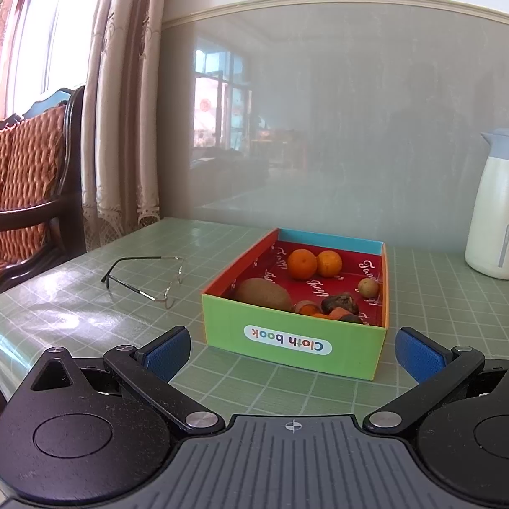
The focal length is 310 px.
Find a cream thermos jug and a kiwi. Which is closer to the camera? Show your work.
Cream thermos jug: pixel (507, 199), depth: about 44.3 cm
Kiwi: pixel (260, 292), depth: about 32.2 cm
Comparison: 32.2 < 44.3
Closer to the camera: kiwi
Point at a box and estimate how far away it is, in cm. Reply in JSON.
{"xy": [346, 349], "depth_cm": 25.3}
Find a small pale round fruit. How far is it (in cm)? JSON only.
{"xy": [367, 286], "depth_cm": 40.3}
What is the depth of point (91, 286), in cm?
37.9
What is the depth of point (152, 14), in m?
0.56
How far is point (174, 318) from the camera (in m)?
0.34
